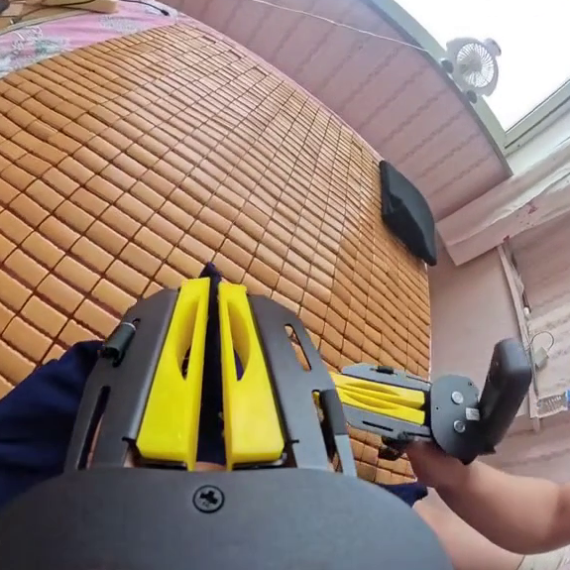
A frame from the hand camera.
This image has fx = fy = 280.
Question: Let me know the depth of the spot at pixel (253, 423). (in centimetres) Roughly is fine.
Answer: 7 cm

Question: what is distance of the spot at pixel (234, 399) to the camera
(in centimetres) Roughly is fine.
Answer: 7 cm

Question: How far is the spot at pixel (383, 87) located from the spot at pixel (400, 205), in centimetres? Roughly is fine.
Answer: 82 cm

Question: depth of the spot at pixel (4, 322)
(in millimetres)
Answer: 127 mm

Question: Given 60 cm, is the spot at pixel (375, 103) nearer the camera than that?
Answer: No

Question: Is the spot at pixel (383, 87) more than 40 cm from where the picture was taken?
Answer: Yes

